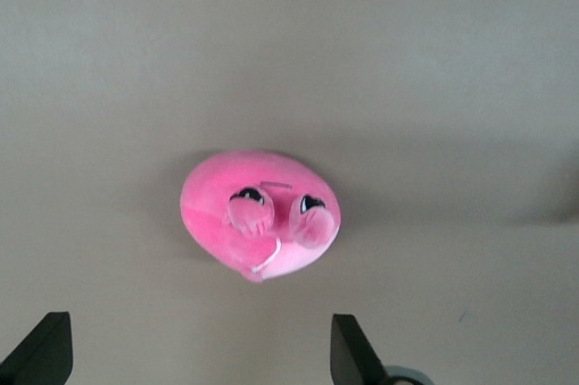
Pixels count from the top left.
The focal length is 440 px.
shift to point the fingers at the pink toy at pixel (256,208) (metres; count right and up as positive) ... +0.036, +0.008
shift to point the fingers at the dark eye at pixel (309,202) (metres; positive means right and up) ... +0.090, +0.010
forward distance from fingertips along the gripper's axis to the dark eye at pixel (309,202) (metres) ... 0.277
